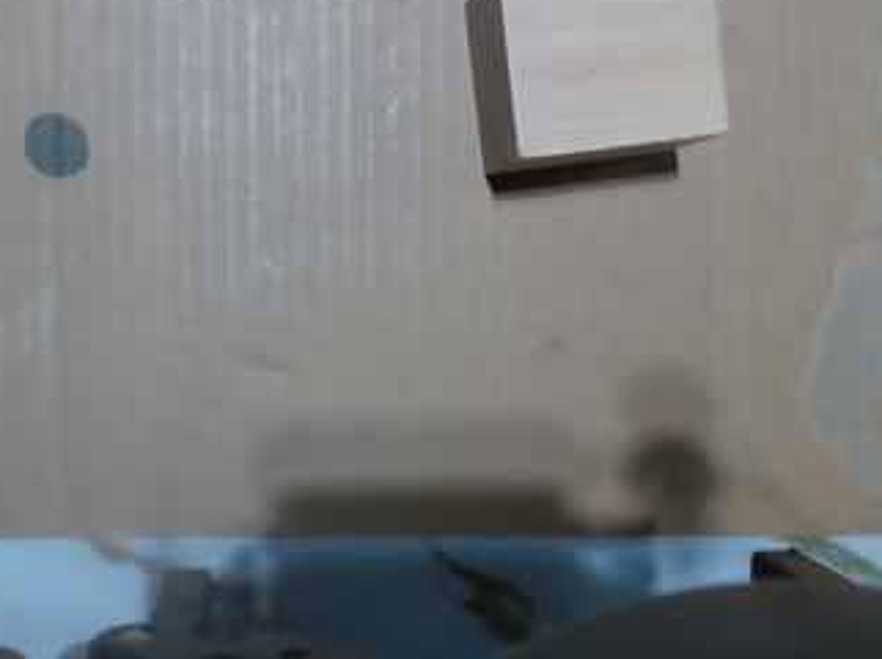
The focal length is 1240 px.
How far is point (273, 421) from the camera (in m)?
0.420
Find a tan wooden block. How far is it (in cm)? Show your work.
Position in the image: (589, 15)
Opposite edges: (475, 67), (717, 35)
Span in the image = sqrt((717 - 475)^2 + (67 - 35)^2) = 244 px
Real span ≈ 7.2 cm
Distance = focal length * real span / span in the image = 1240 * 7.2 / 244 = 36.6 cm
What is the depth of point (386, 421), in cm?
42.0
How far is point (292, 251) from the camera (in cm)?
41.9
